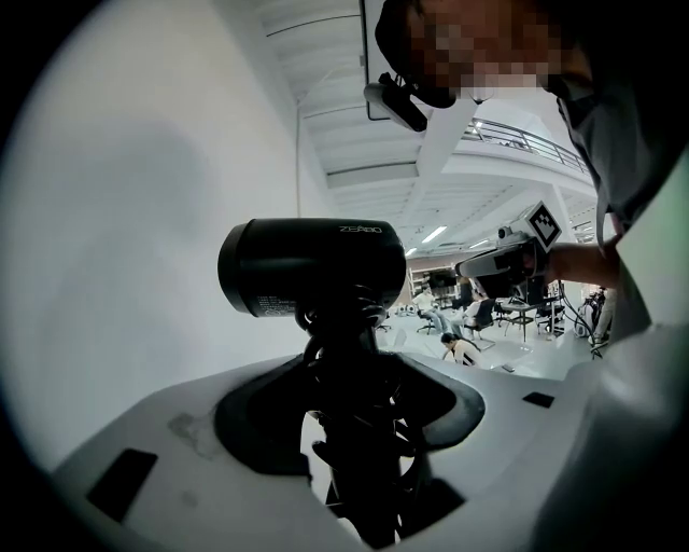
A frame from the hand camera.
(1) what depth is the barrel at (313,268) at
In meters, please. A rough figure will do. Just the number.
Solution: 0.1
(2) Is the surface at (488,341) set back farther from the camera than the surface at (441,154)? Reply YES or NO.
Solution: YES
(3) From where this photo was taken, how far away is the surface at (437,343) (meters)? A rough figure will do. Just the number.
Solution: 2.9
